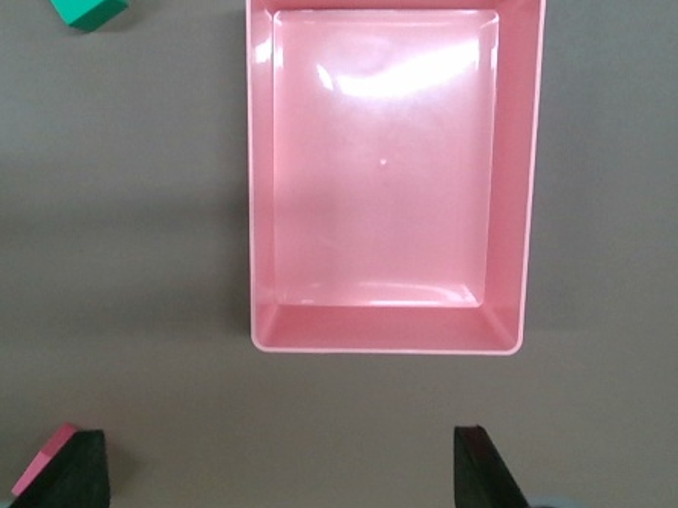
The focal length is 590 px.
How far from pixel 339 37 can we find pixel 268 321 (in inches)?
11.20

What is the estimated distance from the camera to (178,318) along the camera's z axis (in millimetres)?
635

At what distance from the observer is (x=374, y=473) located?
67.8 centimetres

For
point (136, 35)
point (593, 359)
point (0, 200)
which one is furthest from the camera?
point (593, 359)

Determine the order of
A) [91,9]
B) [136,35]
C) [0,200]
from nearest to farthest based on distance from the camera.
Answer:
[91,9] < [136,35] < [0,200]

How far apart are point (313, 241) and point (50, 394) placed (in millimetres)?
347

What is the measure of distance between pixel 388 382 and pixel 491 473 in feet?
1.750

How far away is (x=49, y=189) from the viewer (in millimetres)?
600

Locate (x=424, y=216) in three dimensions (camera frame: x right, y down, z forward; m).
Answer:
(0.087, -0.038, 0.604)

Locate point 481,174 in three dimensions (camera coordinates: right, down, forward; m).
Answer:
(0.142, -0.080, 0.592)

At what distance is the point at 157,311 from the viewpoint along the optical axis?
0.632m

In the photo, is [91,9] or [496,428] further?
[496,428]

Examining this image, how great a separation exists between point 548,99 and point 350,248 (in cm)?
24.6

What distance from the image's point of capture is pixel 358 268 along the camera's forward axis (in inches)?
24.37

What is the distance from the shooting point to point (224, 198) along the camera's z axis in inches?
23.71

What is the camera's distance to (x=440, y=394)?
2.145 ft

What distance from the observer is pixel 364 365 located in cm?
64.6

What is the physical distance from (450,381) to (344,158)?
267 mm

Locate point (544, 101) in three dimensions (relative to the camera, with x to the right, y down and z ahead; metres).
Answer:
(0.202, -0.151, 0.576)

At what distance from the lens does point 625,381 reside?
0.648 metres

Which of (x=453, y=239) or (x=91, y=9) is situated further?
(x=453, y=239)

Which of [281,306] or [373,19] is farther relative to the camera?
[281,306]

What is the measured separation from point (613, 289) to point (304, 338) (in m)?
0.327
